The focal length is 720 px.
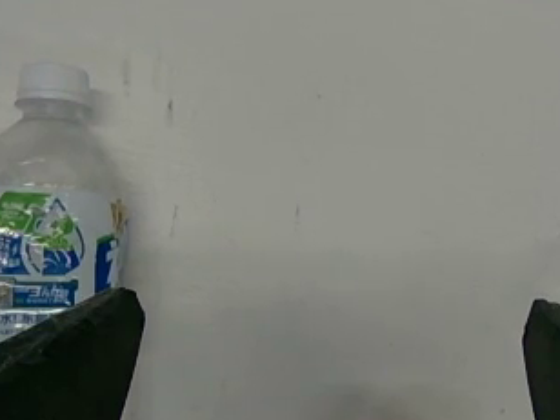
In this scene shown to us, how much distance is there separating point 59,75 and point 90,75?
49 millimetres

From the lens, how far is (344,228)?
0.388 meters

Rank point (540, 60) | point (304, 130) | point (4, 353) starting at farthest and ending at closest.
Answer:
point (540, 60) > point (304, 130) > point (4, 353)

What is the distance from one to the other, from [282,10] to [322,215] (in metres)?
0.115

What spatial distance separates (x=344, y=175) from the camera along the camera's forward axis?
0.391 metres

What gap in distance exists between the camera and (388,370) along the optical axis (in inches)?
15.05

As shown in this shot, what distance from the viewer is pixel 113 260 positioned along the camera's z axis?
31.5 centimetres

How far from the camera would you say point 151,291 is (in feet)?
1.198

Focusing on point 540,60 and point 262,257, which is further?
point 540,60

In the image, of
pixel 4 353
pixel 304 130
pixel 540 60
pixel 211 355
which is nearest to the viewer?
pixel 4 353

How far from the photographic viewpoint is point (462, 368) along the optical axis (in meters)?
0.390

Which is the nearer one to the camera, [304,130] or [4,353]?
[4,353]

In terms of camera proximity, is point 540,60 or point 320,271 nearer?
point 320,271

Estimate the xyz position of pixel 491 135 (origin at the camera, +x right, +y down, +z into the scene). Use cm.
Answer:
(12.5, -4.4, 41.1)

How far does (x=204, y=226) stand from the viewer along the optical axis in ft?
1.227

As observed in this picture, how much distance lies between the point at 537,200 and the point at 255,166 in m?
0.169

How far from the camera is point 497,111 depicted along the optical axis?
0.414 metres

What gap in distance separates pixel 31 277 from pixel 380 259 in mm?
180

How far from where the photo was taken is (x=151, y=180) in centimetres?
37.2

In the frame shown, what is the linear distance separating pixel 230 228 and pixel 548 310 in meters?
0.257

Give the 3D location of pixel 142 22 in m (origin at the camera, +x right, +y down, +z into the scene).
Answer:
(-0.070, -0.097, 0.381)

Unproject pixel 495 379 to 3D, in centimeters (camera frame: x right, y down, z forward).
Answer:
(12.2, 9.6, 39.3)

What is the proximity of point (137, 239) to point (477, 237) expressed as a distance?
0.614 feet
